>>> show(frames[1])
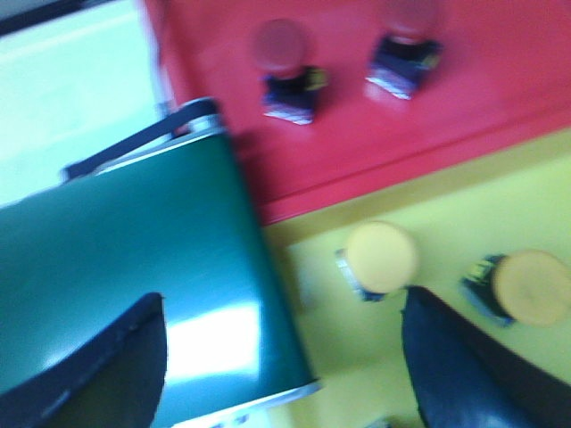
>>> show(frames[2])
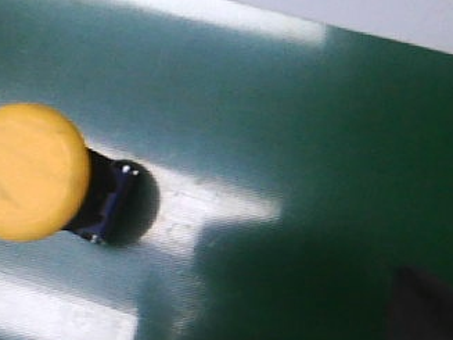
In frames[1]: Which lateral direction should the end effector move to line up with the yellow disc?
right

